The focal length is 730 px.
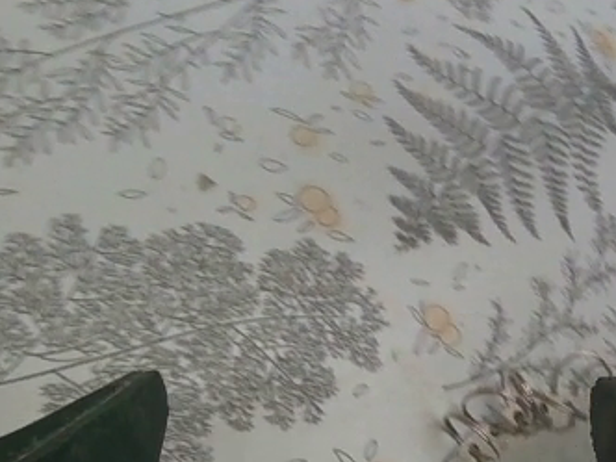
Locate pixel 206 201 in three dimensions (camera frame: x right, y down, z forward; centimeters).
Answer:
(-3.2, -0.9, 24.1)

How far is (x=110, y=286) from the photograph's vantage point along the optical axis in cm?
21.9

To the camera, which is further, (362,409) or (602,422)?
(362,409)

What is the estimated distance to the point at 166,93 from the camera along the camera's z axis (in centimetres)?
25.0

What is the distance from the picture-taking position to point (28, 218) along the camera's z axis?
0.718 feet

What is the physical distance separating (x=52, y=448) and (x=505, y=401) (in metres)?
0.185

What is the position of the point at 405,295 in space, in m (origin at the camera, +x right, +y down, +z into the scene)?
(0.034, 0.023, 0.253)

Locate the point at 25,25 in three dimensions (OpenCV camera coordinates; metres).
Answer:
(-0.087, -0.063, 0.242)

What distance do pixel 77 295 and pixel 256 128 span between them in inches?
3.30

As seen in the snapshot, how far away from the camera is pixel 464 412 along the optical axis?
243mm

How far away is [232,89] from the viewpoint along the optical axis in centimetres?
26.0

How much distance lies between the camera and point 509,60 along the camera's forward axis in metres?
0.316

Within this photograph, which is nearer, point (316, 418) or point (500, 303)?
point (316, 418)

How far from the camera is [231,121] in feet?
0.836

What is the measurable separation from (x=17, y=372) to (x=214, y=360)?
0.176 feet

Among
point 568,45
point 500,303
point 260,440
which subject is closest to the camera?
point 260,440

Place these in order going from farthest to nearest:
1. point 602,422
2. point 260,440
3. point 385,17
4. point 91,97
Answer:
point 385,17
point 91,97
point 260,440
point 602,422

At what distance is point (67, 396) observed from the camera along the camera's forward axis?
0.668 ft

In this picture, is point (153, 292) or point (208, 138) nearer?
point (153, 292)

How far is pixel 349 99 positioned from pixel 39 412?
15.3 centimetres

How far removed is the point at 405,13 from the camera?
0.994 feet

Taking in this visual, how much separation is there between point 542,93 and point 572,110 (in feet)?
0.053

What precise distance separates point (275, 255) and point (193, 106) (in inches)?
2.23
